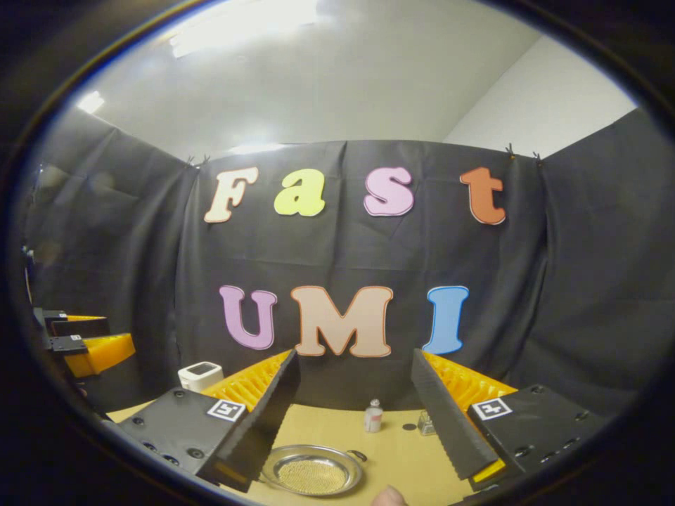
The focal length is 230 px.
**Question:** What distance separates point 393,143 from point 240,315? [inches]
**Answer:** Estimated: 42.2 inches.

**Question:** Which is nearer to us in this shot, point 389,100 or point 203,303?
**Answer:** point 203,303

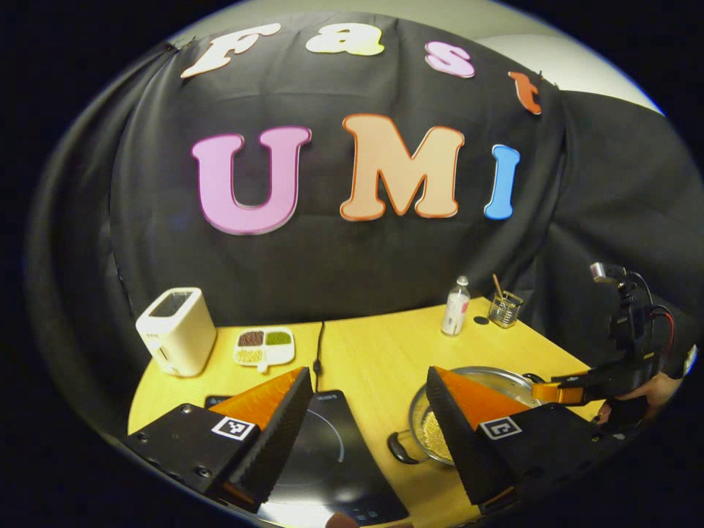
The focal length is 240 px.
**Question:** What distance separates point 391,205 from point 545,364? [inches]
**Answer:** Estimated: 24.4 inches.

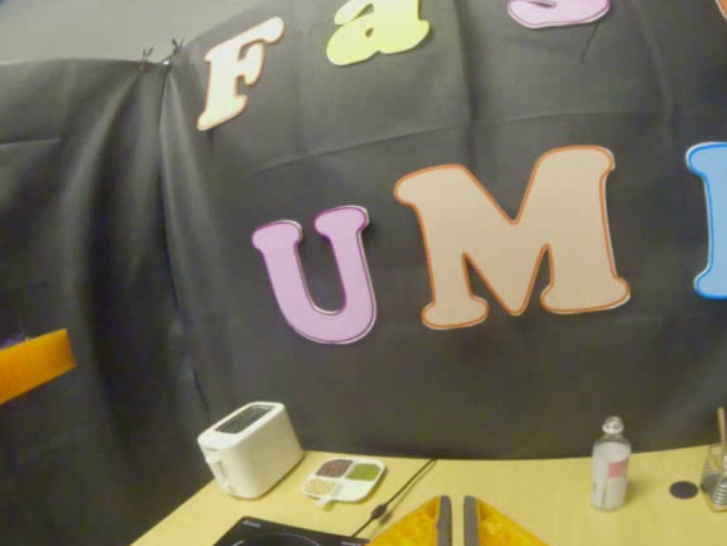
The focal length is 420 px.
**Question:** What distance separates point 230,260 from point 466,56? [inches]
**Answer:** Estimated: 26.2 inches.

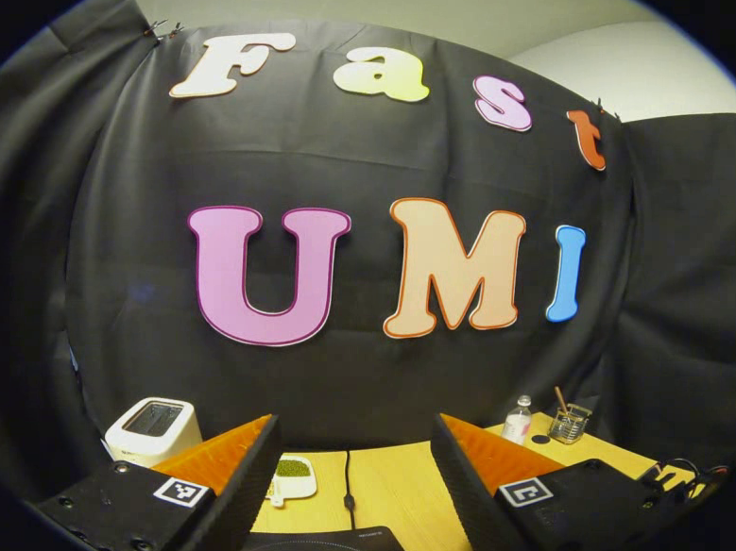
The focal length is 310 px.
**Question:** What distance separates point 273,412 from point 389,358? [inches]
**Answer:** Estimated: 11.0 inches.

